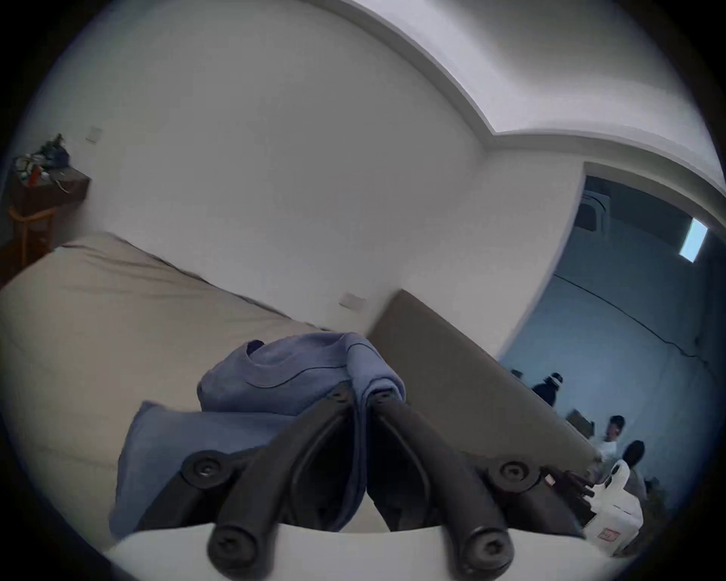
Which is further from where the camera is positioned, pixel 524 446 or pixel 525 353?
pixel 525 353

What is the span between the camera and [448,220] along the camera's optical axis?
1.463 m

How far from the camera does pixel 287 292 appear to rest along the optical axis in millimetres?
1238

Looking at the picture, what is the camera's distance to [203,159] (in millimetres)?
751

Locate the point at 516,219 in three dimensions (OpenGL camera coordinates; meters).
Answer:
(0.913, 0.425, -1.027)

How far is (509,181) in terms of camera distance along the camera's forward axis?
113.1cm

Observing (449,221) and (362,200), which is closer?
(362,200)

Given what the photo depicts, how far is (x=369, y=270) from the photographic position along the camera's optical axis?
4.595 ft

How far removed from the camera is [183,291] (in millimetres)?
814

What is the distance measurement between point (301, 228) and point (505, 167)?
1497 millimetres

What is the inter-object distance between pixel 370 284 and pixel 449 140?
3.956ft

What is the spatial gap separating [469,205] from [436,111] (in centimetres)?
72.6

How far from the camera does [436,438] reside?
6.1cm

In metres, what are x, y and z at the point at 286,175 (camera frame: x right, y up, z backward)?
(-0.400, 0.600, -0.970)

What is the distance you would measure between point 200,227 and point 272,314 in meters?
0.654

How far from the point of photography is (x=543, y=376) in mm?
2937

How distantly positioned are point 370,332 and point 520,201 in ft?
4.473

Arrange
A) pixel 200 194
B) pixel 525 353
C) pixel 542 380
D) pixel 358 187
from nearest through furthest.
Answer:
1. pixel 200 194
2. pixel 358 187
3. pixel 542 380
4. pixel 525 353

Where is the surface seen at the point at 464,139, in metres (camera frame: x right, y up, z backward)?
(0.767, 1.151, -1.252)

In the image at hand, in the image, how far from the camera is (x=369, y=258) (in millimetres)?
1360

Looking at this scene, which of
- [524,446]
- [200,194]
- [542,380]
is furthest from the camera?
[542,380]

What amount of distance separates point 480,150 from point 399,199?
36.05 inches

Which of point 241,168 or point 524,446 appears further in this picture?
point 241,168
